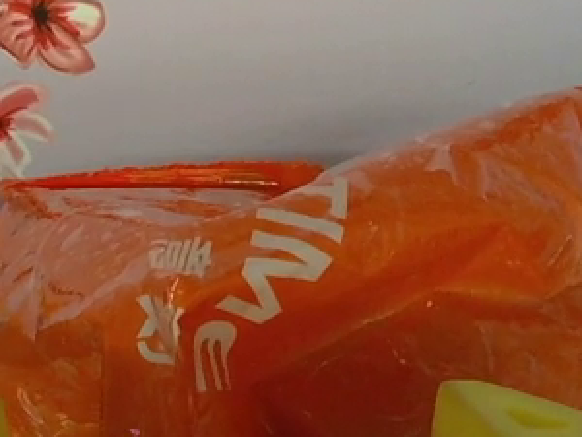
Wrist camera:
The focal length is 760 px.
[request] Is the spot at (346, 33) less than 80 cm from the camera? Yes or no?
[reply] Yes.
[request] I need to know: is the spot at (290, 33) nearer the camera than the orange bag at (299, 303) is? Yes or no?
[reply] No.
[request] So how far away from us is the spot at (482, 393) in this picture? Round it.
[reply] About 9 cm.
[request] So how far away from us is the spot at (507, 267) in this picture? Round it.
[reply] About 16 cm.
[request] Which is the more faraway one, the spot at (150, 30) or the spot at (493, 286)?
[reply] The spot at (150, 30).
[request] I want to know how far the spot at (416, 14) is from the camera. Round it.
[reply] About 34 cm.
